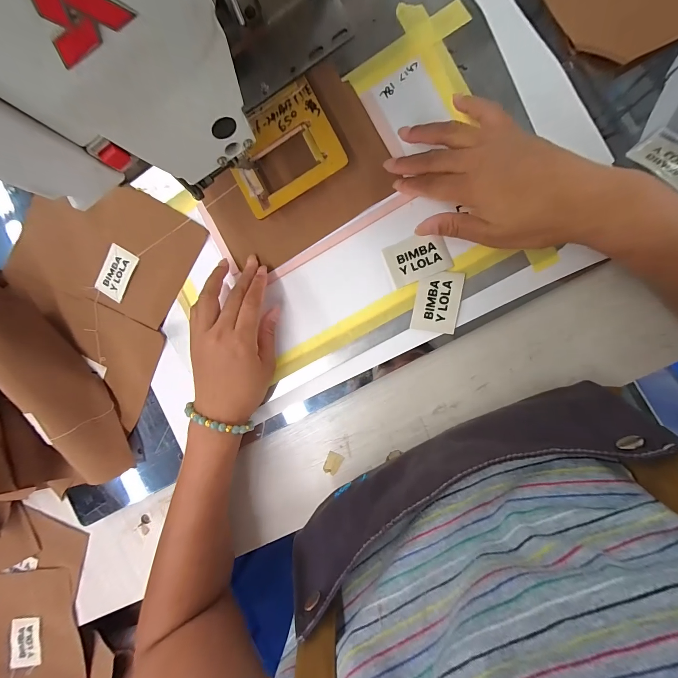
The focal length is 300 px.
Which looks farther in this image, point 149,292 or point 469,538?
point 149,292

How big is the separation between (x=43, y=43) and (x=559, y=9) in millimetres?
394

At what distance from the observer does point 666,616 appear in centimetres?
11.9

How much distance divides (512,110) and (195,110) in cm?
27.6

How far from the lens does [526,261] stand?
28.1 centimetres

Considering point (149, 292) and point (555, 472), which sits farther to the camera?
point (149, 292)

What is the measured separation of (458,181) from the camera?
0.242 meters

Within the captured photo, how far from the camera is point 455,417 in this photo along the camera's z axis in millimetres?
317

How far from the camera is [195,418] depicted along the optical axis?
0.938 ft

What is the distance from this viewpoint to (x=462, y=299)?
292 millimetres

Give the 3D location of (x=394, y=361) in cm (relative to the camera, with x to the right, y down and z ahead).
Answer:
(5.7, 2.4, 31.3)

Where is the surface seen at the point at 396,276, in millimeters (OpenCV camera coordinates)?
(57, -62, 300)

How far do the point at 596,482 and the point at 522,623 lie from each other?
0.084m

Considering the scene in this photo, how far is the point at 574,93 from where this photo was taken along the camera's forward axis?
0.269m

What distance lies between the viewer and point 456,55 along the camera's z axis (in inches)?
11.25

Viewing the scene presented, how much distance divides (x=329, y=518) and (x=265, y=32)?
44.1 centimetres

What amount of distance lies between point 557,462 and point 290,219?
0.299 metres

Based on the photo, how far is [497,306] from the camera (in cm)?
28.9

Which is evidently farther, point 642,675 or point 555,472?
point 555,472

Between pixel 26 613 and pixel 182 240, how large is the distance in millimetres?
549

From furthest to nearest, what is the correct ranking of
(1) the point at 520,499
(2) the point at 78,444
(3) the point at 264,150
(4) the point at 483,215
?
(2) the point at 78,444 → (3) the point at 264,150 → (4) the point at 483,215 → (1) the point at 520,499

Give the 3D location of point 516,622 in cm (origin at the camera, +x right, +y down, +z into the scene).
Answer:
(8.1, 13.0, 13.8)

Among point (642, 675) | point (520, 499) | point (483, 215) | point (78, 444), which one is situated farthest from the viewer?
point (78, 444)
